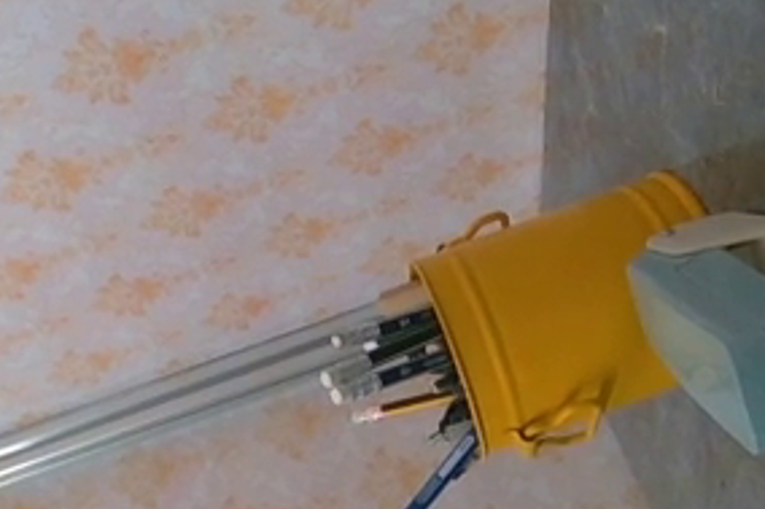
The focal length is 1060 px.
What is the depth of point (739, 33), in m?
0.340
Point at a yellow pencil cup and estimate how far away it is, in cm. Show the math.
Pixel: (529, 297)
Edge pixels: (547, 212), (623, 405)
Size in pixels = sqrt((623 - 547)^2 + (405 - 212)^2) = 207 px
Physical size: about 8.6 cm
Distance from the camera = focal length * physical size / size in pixels = 1060 * 8.6 / 207 = 44.0 cm
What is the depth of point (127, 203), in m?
0.641
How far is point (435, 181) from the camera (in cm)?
71.7
